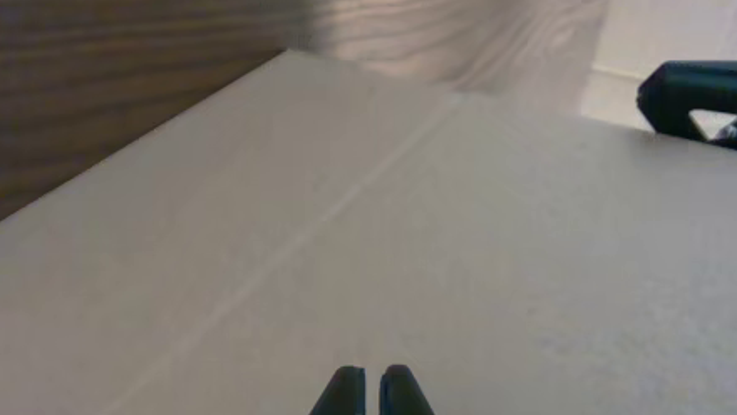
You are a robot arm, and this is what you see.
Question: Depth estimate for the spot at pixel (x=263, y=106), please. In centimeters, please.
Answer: 23.1 cm

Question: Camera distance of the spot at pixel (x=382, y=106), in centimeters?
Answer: 22.1 cm

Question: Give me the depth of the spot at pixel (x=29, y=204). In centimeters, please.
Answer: 19.1 cm

